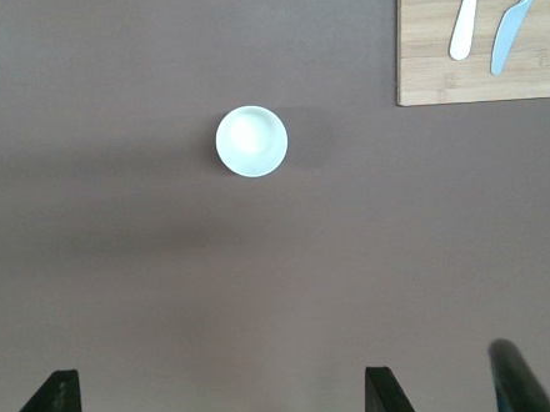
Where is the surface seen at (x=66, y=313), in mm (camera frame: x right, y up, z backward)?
(-286, -148, -651)

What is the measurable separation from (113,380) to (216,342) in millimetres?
162

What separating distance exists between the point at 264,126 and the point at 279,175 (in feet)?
0.276

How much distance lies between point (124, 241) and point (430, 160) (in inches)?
15.91

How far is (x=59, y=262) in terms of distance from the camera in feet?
2.069

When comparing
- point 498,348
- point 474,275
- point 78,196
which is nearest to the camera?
point 498,348

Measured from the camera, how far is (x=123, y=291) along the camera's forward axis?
64.4 centimetres

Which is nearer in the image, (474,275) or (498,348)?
(498,348)

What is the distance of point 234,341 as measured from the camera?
66.9cm

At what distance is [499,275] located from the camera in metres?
0.652

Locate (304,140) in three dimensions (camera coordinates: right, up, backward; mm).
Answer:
(36, 81, -598)

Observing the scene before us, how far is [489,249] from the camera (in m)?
0.642

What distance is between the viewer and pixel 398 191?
61.8cm

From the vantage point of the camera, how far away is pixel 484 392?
27.62 inches

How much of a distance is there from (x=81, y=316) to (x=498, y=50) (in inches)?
24.60

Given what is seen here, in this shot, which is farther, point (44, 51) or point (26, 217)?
point (26, 217)

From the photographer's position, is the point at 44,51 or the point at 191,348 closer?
the point at 44,51

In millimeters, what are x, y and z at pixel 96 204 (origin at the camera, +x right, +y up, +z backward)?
(-229, 2, -611)

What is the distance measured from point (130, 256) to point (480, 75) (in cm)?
48.7

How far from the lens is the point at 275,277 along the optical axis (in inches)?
25.41

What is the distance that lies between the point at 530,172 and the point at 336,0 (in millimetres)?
322

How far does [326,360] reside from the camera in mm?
681

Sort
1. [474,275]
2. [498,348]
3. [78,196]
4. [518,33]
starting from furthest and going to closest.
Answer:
[474,275] → [78,196] → [518,33] → [498,348]
